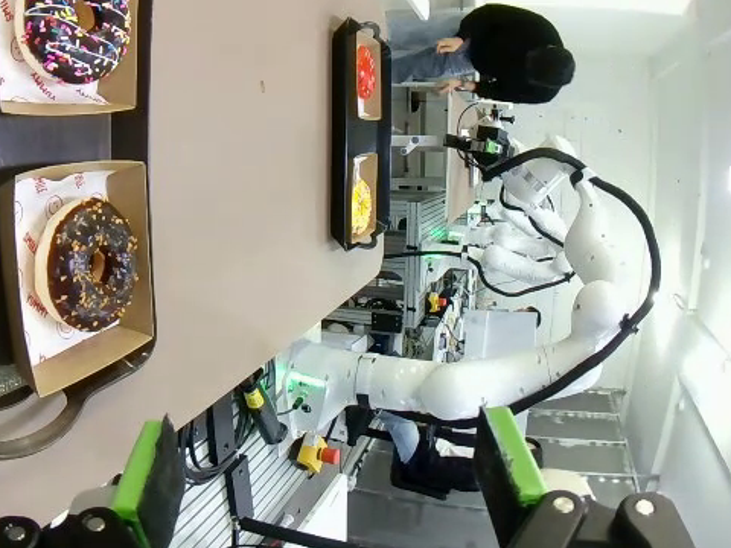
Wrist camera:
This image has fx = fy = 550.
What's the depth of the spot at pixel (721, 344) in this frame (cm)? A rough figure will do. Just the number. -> 275
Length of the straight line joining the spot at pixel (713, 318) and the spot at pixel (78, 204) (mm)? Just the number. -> 3451
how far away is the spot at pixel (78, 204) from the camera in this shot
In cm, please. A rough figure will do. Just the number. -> 33
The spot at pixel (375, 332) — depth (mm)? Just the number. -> 2751
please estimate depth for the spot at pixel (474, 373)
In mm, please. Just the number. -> 1031
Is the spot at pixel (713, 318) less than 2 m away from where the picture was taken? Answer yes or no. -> no
